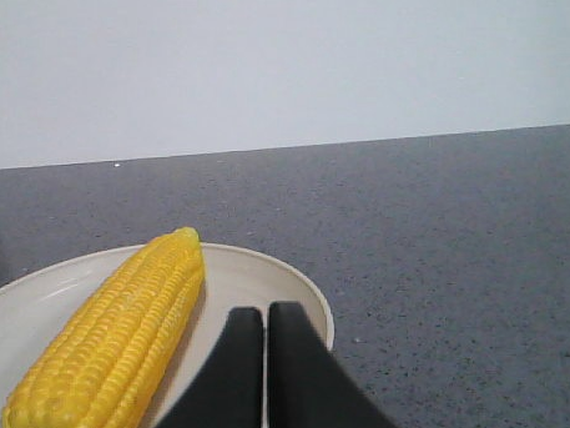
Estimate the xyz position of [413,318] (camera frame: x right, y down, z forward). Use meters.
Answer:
(0.071, 0.058, 0.347)

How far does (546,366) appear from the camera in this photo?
1.004 feet

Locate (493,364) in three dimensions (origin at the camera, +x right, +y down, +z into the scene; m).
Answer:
(0.101, 0.073, 0.307)

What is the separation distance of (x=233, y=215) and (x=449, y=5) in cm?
33.7

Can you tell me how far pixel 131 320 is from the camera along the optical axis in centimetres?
27.2

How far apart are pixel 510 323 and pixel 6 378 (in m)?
0.257

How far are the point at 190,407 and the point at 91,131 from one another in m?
0.624

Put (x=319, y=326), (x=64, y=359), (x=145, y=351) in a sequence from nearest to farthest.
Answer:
1. (x=64, y=359)
2. (x=145, y=351)
3. (x=319, y=326)

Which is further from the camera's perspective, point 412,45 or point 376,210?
point 412,45

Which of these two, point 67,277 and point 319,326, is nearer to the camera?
point 319,326

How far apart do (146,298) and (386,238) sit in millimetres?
207

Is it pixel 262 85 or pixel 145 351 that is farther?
pixel 262 85

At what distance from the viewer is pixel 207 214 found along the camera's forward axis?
0.501m

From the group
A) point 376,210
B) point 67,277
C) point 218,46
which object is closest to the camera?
point 67,277

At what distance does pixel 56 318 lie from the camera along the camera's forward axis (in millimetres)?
342

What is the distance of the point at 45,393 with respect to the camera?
22.7 cm

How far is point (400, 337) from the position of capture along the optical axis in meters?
0.331

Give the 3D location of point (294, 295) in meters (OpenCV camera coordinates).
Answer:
(0.006, 0.044, 0.336)

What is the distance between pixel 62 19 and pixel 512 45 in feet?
1.539

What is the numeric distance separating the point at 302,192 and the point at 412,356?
244mm

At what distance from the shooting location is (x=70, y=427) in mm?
223

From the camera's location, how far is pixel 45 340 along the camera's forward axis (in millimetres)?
326

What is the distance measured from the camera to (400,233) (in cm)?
45.1
